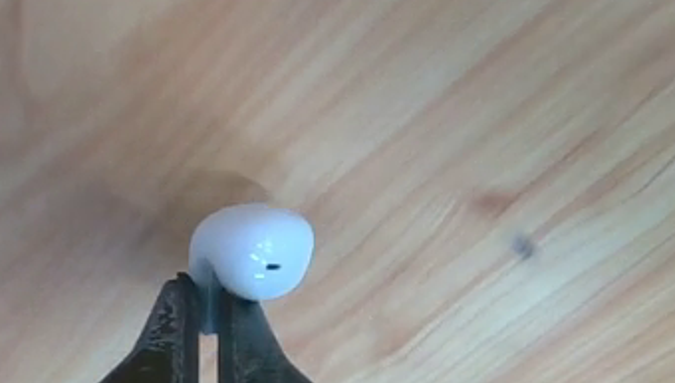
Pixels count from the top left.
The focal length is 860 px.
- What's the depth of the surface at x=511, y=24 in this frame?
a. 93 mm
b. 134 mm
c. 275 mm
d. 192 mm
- b
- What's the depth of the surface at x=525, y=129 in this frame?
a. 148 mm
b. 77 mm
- a
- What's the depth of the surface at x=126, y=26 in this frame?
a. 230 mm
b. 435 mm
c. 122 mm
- c
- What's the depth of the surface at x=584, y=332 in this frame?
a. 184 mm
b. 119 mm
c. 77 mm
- a
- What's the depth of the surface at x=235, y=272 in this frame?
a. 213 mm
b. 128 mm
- b
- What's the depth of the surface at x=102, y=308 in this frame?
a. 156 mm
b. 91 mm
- a
